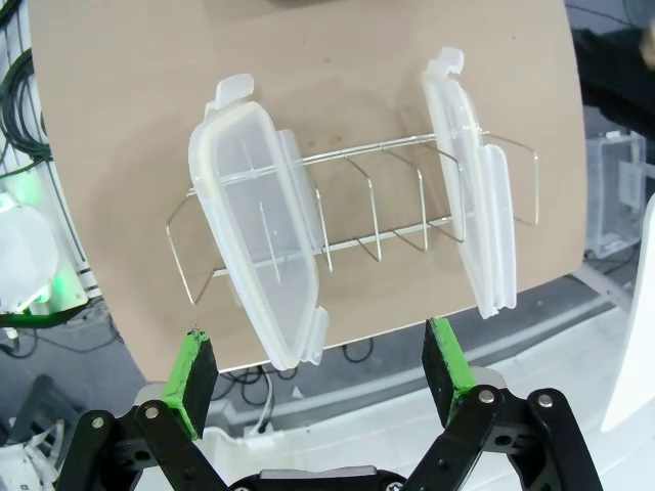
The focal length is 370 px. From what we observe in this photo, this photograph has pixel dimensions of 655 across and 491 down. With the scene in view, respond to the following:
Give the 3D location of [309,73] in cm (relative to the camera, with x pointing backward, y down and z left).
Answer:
(-31.4, -16.5, 1.7)

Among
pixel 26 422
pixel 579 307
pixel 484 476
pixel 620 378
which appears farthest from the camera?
pixel 579 307

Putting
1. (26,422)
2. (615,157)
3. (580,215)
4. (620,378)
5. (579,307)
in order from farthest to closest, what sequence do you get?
(579,307) → (615,157) → (26,422) → (620,378) → (580,215)

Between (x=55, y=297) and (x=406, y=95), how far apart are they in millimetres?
577

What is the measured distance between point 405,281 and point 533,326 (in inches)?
61.89

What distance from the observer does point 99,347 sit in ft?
4.362

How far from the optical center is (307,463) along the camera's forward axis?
1322 mm

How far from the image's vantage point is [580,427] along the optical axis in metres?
1.090

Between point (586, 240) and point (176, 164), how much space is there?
175.0 centimetres

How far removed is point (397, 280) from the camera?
0.399m

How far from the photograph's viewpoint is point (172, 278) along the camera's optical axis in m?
0.365

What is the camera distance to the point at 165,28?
0.915ft

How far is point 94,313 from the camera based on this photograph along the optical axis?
1.278 metres

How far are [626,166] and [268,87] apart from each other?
180.6 centimetres

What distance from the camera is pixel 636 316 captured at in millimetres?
511

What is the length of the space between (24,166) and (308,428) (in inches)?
57.21

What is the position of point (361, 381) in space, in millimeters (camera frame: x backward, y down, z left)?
(-1585, 565, -151)

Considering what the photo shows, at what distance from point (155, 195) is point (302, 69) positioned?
0.604 feet

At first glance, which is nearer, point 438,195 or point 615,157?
point 438,195

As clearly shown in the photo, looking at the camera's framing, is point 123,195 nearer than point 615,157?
Yes

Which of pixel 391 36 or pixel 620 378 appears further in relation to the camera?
pixel 620 378

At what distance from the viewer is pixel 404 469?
3.949ft

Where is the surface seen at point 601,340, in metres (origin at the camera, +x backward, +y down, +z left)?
(-1.461, 0.429, -1.355)
